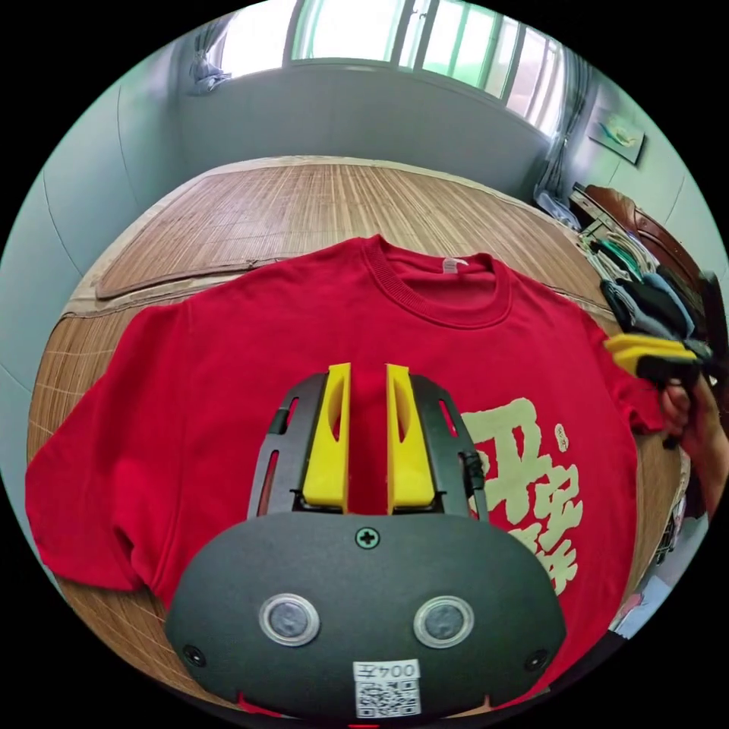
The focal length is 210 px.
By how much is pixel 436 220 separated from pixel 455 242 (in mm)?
89

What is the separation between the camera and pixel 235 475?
125mm

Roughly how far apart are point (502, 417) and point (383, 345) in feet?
0.429

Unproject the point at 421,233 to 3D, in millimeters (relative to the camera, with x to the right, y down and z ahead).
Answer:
(94, -234, 313)

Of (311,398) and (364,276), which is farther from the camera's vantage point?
(364,276)

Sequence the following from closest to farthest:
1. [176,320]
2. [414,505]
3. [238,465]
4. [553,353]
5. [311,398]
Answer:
[414,505]
[311,398]
[238,465]
[176,320]
[553,353]

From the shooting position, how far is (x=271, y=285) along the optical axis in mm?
197

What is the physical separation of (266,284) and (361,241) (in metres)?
0.117

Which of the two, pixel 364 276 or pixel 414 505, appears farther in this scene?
pixel 364 276

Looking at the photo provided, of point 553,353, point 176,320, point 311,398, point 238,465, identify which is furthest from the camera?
point 553,353

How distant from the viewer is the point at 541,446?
16.4 centimetres

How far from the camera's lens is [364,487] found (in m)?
0.136

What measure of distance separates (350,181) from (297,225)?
0.995 ft

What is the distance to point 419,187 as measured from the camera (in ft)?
1.533

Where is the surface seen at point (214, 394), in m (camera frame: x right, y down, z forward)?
(-0.123, 0.019, 0.147)

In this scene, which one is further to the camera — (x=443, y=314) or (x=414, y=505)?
(x=443, y=314)

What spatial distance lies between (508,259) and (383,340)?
1.160ft

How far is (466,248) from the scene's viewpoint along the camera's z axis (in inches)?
12.28

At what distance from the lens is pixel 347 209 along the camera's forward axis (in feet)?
1.084

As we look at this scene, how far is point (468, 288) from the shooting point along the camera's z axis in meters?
0.240

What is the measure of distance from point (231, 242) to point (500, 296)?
1.309 ft

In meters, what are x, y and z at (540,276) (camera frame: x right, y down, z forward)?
(0.363, -0.198, 0.331)

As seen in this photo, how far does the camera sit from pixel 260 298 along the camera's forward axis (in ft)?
0.622
